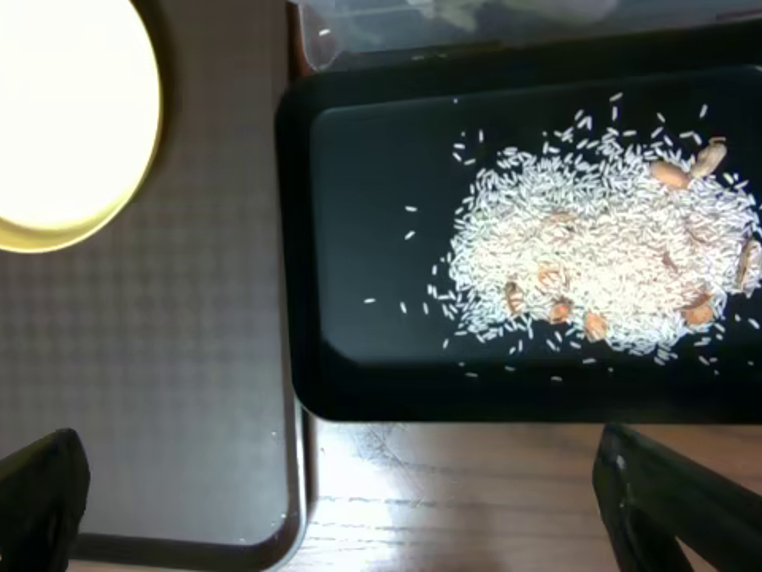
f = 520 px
- Calculate the gripper-frame translation, excluding approach, that aligns the gripper with the yellow plate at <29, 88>.
- left 19.7 cm / up 4.9 cm
- What's the offset between my fingertips and the black tray at <372, 124>, per axis of my own frame?
- right 2.3 cm / up 3.1 cm / forward 23.9 cm
- How far must the jaws travel forward to reach the level of the yellow plate?
- 28.0 cm
